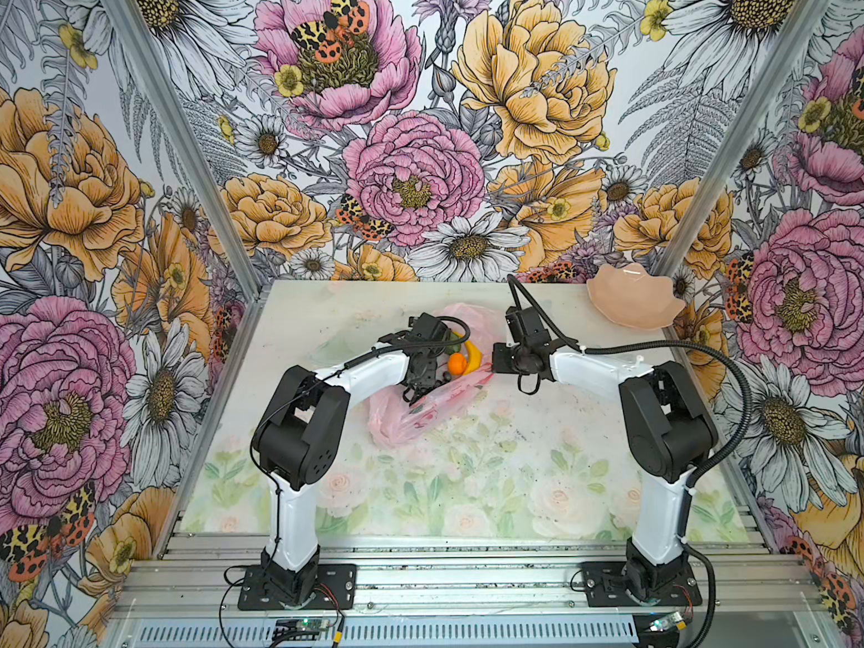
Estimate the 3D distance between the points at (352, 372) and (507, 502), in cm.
47.0
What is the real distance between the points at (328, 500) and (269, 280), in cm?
69.9
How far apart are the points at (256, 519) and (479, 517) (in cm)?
43.6
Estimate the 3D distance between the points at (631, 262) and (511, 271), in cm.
34.2
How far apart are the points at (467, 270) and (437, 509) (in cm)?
66.6
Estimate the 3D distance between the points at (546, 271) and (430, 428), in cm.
60.3
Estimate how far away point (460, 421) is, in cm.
97.0
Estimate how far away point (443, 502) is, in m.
0.85
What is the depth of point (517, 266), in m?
1.23
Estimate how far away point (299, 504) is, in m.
0.57
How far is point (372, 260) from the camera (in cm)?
121.4
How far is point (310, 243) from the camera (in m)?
1.17
